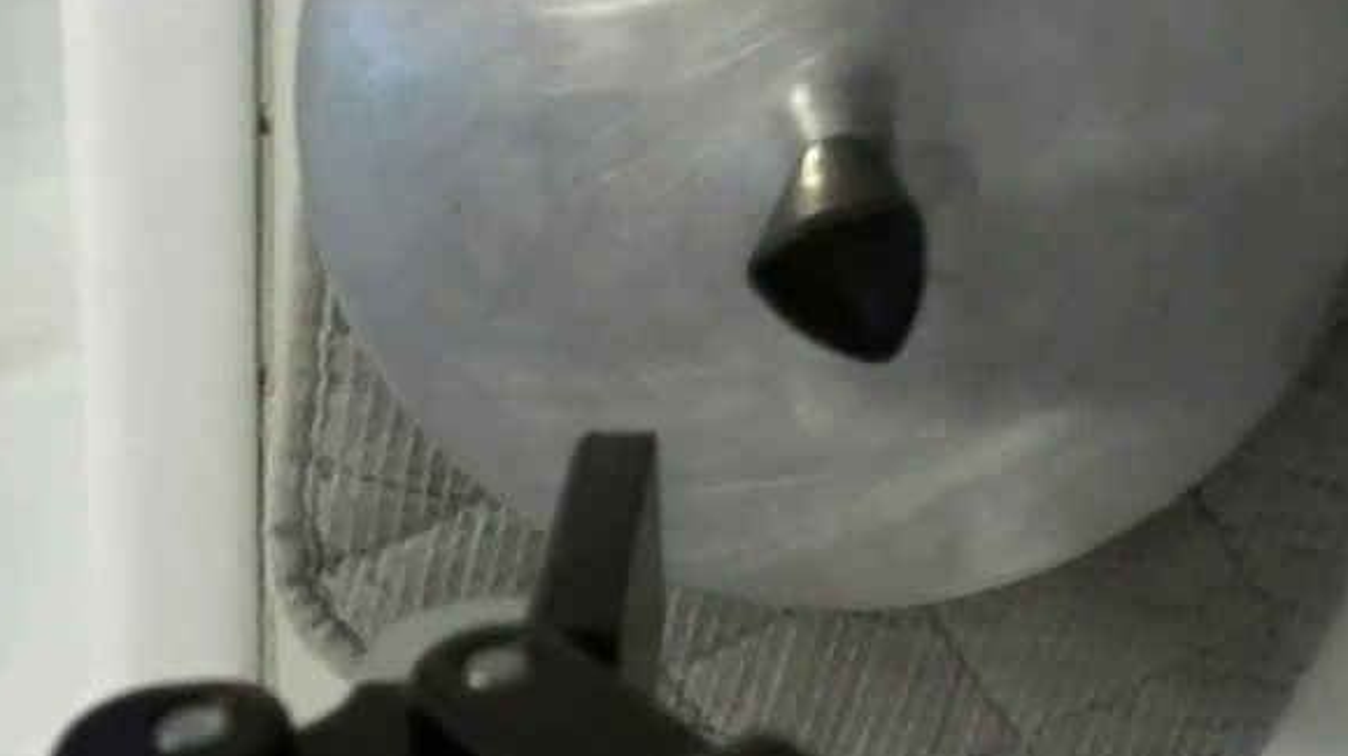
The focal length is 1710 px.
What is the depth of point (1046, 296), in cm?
23.7
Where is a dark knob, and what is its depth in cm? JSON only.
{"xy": [843, 254], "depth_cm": 20.0}
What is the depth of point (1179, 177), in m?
0.23
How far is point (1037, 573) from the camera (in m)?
0.26
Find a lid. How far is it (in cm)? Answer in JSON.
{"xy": [843, 29], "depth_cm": 21.8}
